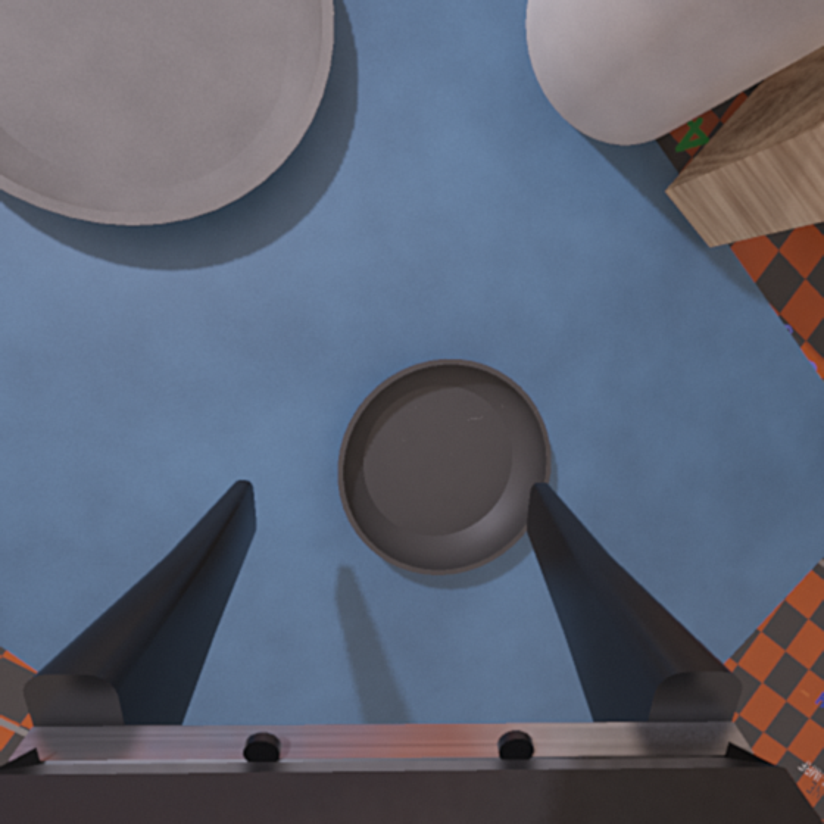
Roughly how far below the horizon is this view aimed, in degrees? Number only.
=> 76
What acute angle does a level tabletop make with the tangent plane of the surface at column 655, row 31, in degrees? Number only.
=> 90
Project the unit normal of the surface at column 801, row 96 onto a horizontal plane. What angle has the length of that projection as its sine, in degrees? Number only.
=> 90
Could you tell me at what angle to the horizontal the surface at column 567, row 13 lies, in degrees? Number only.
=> 90
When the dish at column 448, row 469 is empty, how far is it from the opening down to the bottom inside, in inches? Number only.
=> 0.5
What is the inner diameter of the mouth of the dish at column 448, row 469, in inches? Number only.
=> 3.1
